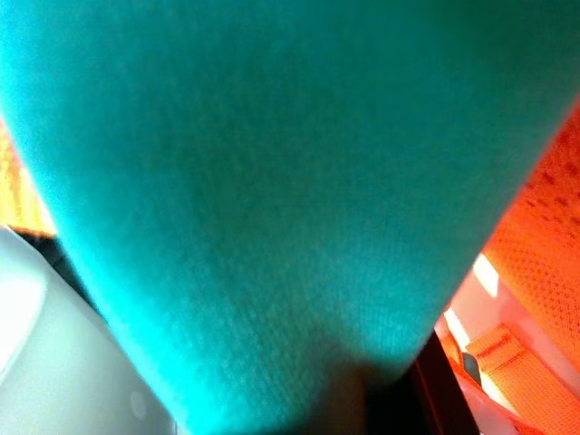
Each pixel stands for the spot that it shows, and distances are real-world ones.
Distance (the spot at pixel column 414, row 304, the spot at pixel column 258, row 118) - 4 cm
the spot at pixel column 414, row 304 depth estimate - 6 cm
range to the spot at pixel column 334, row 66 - 5 cm
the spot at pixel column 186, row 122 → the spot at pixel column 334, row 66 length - 2 cm
